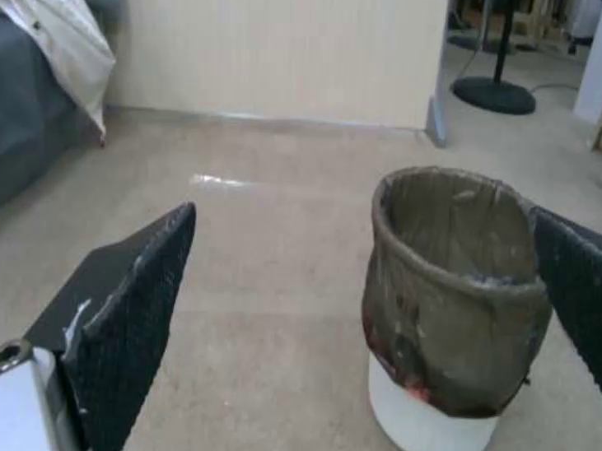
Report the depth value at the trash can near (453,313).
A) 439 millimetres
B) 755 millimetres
A
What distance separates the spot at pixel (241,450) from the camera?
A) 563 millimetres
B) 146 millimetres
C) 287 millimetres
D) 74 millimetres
A
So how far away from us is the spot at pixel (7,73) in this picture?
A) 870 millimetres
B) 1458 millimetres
A
